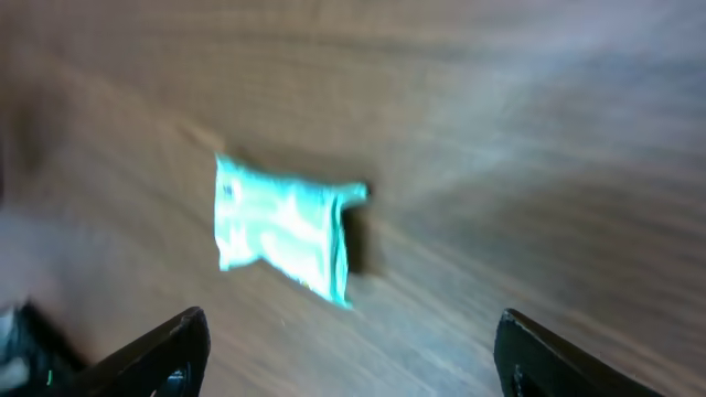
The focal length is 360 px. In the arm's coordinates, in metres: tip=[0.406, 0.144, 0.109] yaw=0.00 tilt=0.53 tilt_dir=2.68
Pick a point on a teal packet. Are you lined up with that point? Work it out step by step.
Teal packet: at (278, 222)
Spot straight below the gripper: (449, 223)
Offset right in the picture ≈ -0.104 m
Offset up in the picture ≈ -0.009 m
Picture right, in the arm's axes = (cos(yaw), sin(yaw)) = (cos(0.00), sin(0.00)) = (1.000, 0.000)
Picture up, in the arm's axes = (-sin(yaw), cos(yaw)) = (0.000, 1.000)
Move = offset right × picture right + offset up × picture up = -0.104 × (1.000, 0.000) + (-0.009) × (0.000, 1.000) = (-0.104, -0.009) m
Goal = tip + move = (0.406, 0.144) + (-0.104, -0.009) = (0.302, 0.135) m
Length of the move = √((-0.104)² + (-0.009)²) = 0.104 m
Lined up (within 0.02 m)? 0.104 ≥ 0.02, so no
